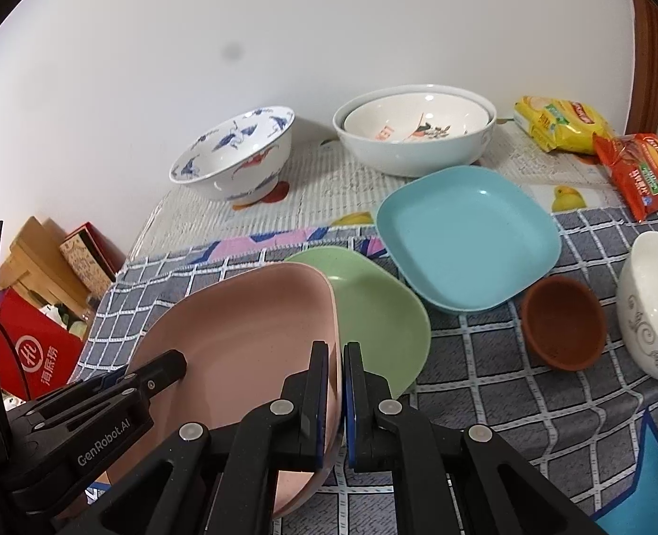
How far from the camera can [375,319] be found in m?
0.20

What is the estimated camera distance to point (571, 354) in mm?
144

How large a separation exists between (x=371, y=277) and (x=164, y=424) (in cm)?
16.8

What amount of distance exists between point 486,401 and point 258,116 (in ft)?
1.46

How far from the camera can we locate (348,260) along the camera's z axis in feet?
0.72

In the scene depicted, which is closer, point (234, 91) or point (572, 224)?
point (572, 224)

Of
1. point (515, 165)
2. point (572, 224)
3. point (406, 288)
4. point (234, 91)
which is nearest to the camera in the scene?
point (406, 288)

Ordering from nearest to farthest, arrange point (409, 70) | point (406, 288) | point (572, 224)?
point (406, 288)
point (572, 224)
point (409, 70)

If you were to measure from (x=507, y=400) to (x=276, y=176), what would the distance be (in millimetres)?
365

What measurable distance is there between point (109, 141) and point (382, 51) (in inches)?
20.38

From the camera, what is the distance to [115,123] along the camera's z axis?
38.7 centimetres

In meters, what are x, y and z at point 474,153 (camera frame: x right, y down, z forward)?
(0.148, -0.118, 0.256)

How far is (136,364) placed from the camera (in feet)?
0.48

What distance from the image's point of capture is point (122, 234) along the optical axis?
0.59m

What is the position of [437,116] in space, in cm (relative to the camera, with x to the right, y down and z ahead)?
(15.3, -21.6, 35.3)

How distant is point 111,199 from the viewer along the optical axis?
0.51m

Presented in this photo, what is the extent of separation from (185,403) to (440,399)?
6.25 inches

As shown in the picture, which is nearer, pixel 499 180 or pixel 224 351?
pixel 224 351

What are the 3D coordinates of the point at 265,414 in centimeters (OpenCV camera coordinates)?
(-1.8, 4.1, 7.3)

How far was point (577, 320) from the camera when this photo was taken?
0.496 feet

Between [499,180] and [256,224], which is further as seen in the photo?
[256,224]

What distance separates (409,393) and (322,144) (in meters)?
0.38

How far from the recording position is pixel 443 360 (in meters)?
0.18
